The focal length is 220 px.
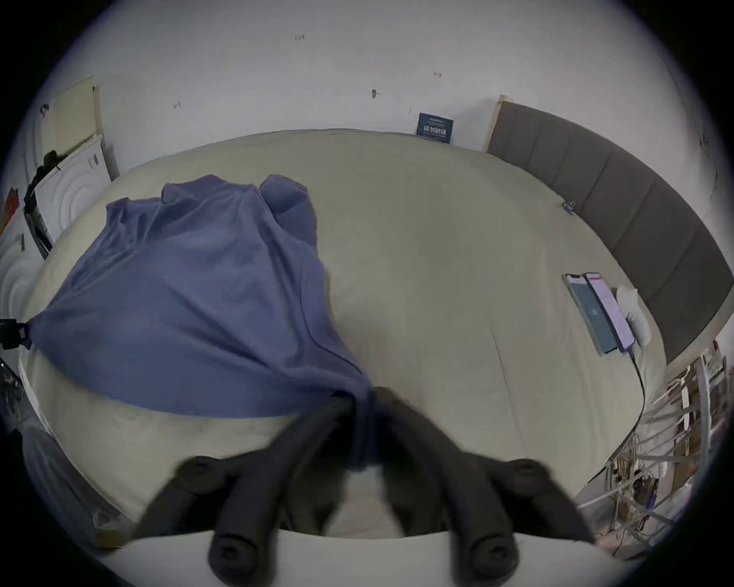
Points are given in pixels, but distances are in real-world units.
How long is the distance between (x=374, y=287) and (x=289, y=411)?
0.126 meters

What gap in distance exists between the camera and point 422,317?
0.186 m

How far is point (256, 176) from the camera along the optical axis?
1.106 feet

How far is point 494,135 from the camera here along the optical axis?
0.726 metres

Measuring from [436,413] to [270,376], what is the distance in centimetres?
12.2

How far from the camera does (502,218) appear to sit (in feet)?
1.052

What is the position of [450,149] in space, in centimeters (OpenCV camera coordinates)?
(31.0, -54.0, 65.9)

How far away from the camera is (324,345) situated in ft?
0.490

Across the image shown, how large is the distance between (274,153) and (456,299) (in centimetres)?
55.7

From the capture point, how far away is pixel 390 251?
23.2 cm

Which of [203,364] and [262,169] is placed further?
[262,169]

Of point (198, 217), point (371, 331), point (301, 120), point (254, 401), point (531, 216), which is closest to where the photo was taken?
point (254, 401)

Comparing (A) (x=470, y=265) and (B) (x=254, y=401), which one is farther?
(A) (x=470, y=265)

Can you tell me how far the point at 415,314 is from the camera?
0.612 ft

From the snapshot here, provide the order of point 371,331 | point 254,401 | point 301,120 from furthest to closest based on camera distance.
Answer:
1. point 301,120
2. point 371,331
3. point 254,401

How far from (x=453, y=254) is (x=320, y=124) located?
94.2 centimetres

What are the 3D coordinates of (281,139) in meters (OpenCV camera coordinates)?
(-0.299, -0.540, 0.595)

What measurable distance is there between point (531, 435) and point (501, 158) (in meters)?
1.024

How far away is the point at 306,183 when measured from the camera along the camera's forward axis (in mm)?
322

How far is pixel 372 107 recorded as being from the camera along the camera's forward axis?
731 millimetres

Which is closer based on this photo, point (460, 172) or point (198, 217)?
point (198, 217)

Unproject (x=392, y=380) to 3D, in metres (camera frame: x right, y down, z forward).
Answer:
(0.018, 0.064, 0.151)

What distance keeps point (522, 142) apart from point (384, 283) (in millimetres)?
907
